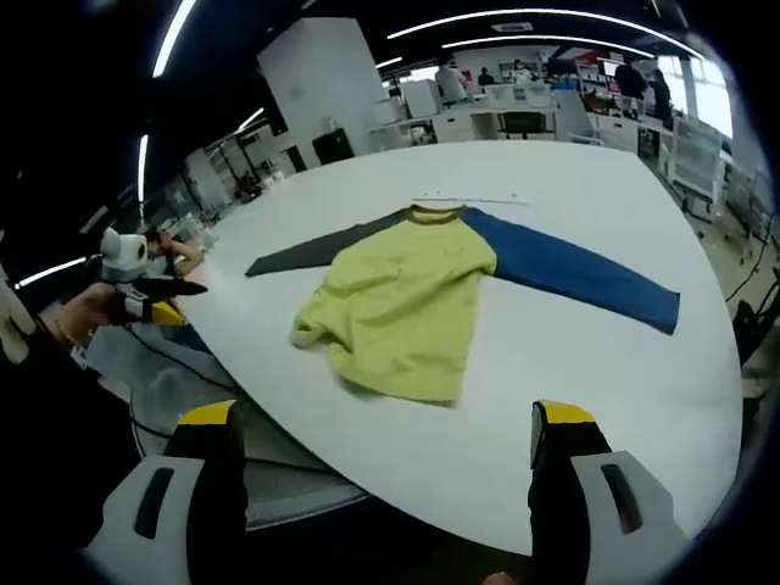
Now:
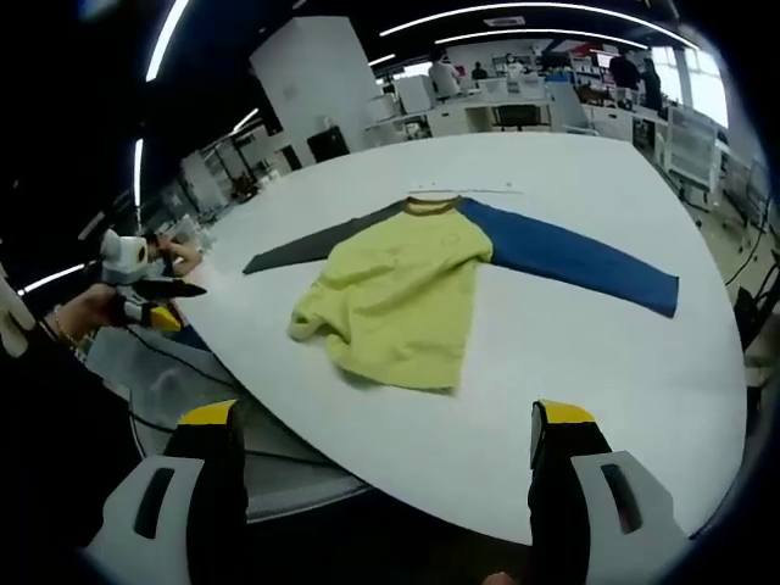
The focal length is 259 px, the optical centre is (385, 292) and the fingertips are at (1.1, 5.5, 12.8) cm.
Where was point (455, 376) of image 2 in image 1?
[456, 389]
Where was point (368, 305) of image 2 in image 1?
[371, 316]
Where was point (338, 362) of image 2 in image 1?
[340, 372]
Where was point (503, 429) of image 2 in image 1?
[503, 441]
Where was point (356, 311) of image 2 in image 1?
[359, 321]
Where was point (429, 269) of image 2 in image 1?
[433, 280]
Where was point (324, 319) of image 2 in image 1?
[327, 328]
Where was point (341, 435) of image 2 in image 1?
[342, 443]
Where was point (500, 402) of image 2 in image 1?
[500, 415]
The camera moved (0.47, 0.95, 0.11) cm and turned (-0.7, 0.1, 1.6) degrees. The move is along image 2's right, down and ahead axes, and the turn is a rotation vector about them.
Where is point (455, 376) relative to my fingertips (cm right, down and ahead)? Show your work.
Match in image 1: (456, 389)
Lens distortion: small
With the camera's turn undone = (456, 389) rotated by (0.7, -0.1, -1.6) degrees = (458, 383)
Shift in y = 383 - 376 = 7 px, too small to triangulate
Depth ≈ 25.3 cm
Right of the camera ≈ 7.3 cm
Down from the camera ≈ 8.8 cm
Offset = (right, down, depth) - fingertips = (7.3, 8.8, 25.3) - (1.1, 5.5, 12.8) = (6.2, 3.3, 12.5) cm
Is that point where the fingertips would close? no
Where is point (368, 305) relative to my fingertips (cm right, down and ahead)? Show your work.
Match in image 1: (371, 316)
Lens distortion: small
With the camera's turn undone = (371, 316) rotated by (0.7, -0.1, -1.6) degrees = (371, 313)
Shift in y = 313 - 305 = 8 px, too small to triangulate
Depth ≈ 36.0 cm
Right of the camera = (x - centre x) · depth / focal length = (368 - 385) · 36.0 / 259 = -2.4 cm
Down from the camera = (y - centre y) · depth / focal length = (305 - 292) · 36.0 / 259 = 1.8 cm
Offset = (right, down, depth) - fingertips = (-2.4, 1.8, 36.0) - (1.1, 5.5, 12.8) = (-3.5, -3.7, 23.2) cm
Is that point where the fingertips would close? no
